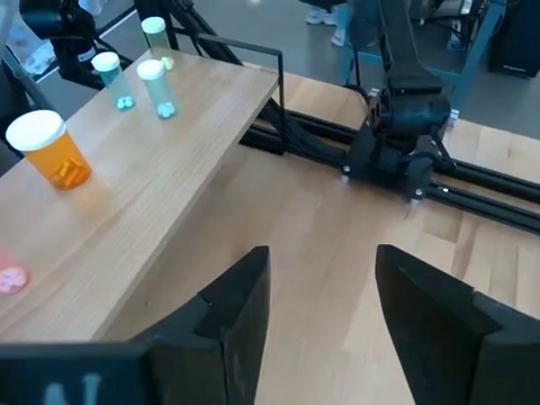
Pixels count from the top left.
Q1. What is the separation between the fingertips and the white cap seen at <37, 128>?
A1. roughly 324 millimetres

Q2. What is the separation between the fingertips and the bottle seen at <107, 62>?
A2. roughly 386 millimetres

